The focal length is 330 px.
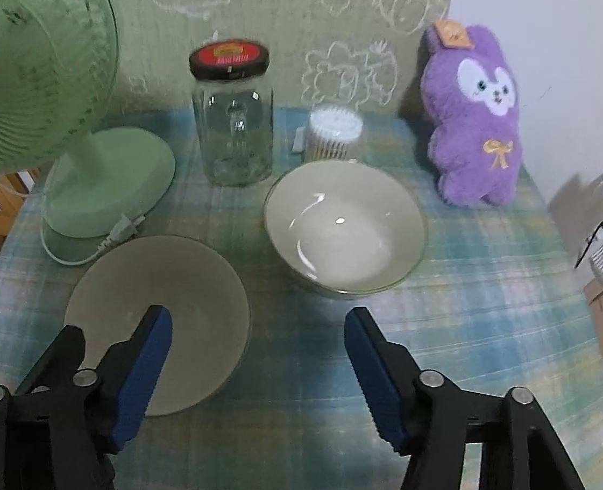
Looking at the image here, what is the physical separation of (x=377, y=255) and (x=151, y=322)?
0.698ft

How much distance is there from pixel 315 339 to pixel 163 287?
4.94 inches

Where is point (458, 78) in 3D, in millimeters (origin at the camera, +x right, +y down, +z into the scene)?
(177, -176, 300)

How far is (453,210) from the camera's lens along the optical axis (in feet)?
1.17

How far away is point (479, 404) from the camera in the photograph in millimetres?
73

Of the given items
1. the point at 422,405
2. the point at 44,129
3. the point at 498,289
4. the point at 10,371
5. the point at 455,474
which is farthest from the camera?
the point at 498,289

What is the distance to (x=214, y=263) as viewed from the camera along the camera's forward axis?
0.22m

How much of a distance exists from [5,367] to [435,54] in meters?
0.56

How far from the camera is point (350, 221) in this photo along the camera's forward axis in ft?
0.94

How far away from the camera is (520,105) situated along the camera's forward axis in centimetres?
41.1

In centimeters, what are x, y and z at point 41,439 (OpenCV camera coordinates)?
(-6.6, 5.4, 5.6)

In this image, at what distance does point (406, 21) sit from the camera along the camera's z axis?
1.045 ft

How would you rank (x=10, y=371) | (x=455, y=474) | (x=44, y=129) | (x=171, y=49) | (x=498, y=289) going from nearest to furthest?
(x=455, y=474) < (x=44, y=129) < (x=10, y=371) < (x=498, y=289) < (x=171, y=49)

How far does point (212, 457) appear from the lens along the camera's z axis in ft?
0.66

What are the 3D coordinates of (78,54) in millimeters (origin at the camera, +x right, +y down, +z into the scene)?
(-127, -112, 137)

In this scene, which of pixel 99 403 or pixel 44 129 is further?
pixel 44 129

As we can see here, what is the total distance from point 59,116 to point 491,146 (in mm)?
399

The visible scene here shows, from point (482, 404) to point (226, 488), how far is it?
0.660 feet

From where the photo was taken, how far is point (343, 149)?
1.021 feet

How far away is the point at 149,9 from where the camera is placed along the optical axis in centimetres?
27.9

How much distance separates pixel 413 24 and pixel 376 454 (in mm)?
441

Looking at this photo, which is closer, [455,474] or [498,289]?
[455,474]

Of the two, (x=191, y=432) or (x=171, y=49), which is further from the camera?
(x=171, y=49)
